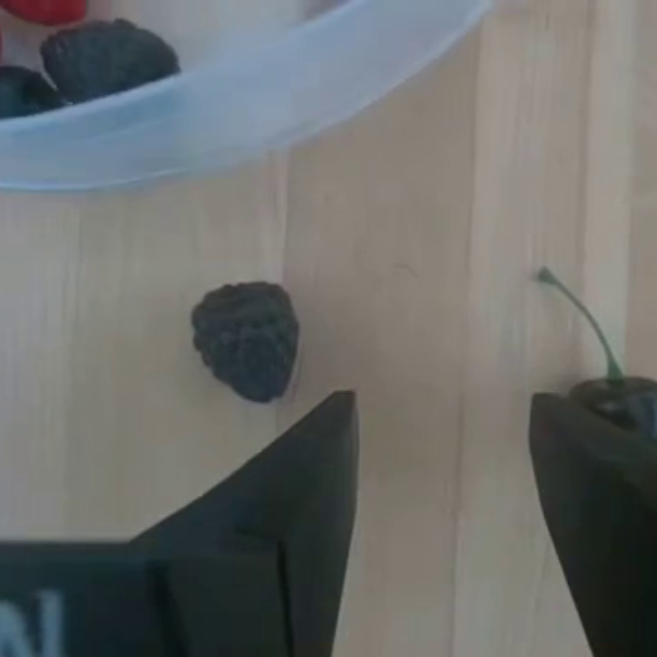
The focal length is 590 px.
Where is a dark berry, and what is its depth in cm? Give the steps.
Position in the image: (245, 325)
Endpoints: (194, 343), (296, 343)
Span in the image = 296 − 194 = 102 px
Real span ≈ 2.3 cm
Depth = focal length × real span ÷ span in the image = 590 × 2.3 ÷ 102 = 13.3 cm
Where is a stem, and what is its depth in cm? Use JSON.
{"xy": [546, 276], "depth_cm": 15.7}
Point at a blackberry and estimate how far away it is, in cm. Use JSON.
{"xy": [15, 97], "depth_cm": 12.6}
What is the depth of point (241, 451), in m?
0.143
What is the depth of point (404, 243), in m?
0.151
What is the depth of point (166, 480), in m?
0.141
